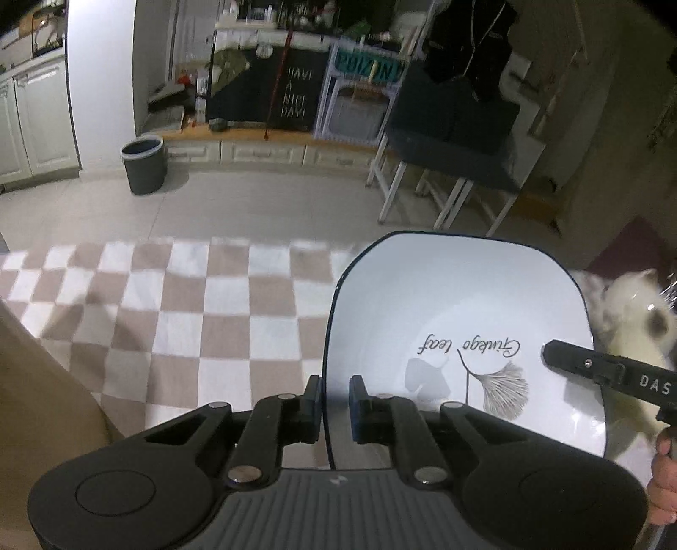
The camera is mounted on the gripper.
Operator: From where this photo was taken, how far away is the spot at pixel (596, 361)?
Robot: I'd say 14.5 centimetres.
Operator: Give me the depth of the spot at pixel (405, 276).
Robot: That's 17.8 centimetres.
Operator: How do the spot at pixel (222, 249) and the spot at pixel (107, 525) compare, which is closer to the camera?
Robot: The spot at pixel (107, 525) is closer to the camera.
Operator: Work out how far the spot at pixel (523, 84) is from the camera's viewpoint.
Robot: Approximately 127.6 centimetres.
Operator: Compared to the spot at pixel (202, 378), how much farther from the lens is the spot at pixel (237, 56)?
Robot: Around 93.1 centimetres, I think.
